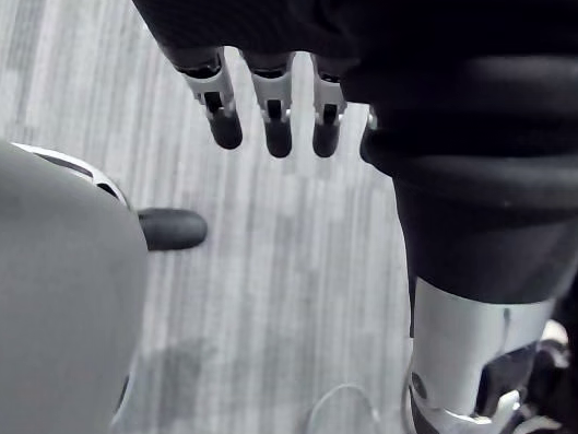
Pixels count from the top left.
**Is the spot at (503,391) out past 0.068 meters from the camera?**
yep

**How far does the camera sit from the spot at (344,370) (metres)? A rough figure will do.**
0.75 meters

**Of the spot at (329,117) and the spot at (151,148), which has the smaller depth?**
the spot at (329,117)

